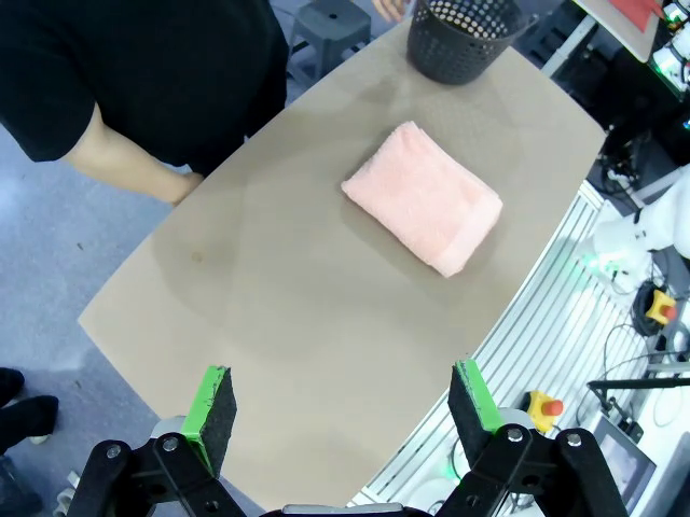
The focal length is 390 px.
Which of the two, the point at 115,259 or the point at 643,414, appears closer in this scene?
the point at 643,414

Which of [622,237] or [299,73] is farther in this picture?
[299,73]

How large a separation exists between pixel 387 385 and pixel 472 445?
574 mm

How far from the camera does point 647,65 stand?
1210mm

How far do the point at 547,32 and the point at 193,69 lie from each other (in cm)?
250.3

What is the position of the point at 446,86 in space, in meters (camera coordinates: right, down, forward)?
(0.241, -0.416, 0.828)

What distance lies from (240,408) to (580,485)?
0.631 metres

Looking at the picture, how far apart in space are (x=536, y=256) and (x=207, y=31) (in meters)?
0.740

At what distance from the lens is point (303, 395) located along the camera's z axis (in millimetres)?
648

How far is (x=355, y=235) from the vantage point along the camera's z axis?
2.364ft

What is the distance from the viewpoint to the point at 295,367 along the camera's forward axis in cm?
65.7

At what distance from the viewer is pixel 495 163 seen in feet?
2.599

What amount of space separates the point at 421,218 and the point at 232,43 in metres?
0.437

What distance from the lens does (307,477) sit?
615mm

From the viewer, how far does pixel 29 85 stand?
305mm

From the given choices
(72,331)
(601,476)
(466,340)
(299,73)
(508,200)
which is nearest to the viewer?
(601,476)

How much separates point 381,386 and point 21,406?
1.480m

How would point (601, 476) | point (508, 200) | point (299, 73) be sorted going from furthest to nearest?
point (299, 73), point (508, 200), point (601, 476)

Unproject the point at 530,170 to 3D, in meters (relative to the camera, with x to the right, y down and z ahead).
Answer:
(0.425, -0.213, 0.800)

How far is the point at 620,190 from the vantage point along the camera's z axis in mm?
1934

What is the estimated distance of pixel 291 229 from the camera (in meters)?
0.710

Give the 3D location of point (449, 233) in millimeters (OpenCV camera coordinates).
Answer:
(186, -56, 671)
